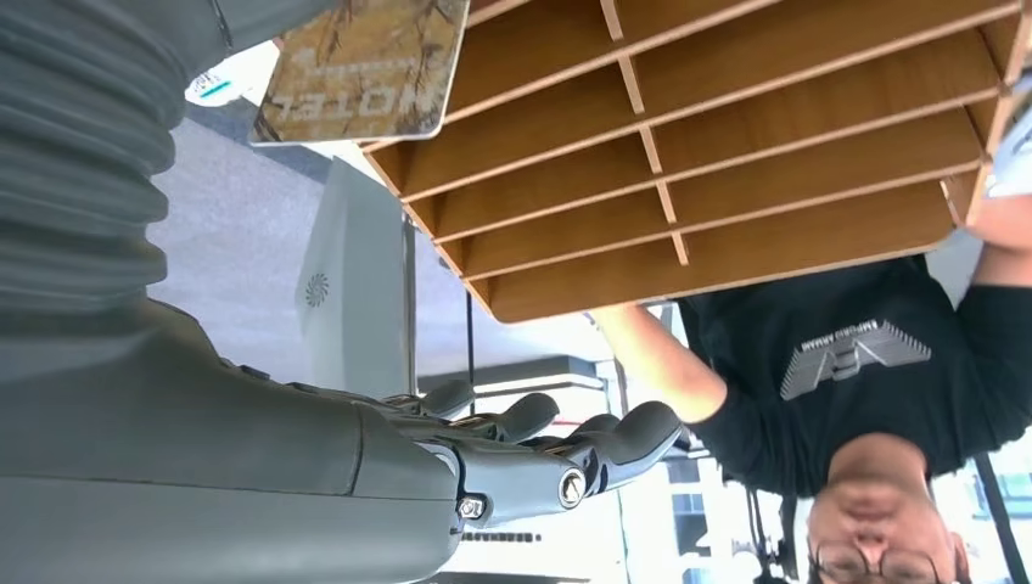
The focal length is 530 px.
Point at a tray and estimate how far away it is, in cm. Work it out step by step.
Location: (732, 147)
Opposite edges: (370, 162), (990, 162)
Apparent size = 990 - 370 = 620 px
True size ≈ 20.8 cm
Depth = focal length * true size / apparent size = 530 * 20.8 / 620 = 17.8 cm
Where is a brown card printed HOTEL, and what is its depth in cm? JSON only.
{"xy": [364, 60], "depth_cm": 13.3}
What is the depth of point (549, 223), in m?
0.230
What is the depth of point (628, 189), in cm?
19.4
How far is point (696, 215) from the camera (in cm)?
20.2
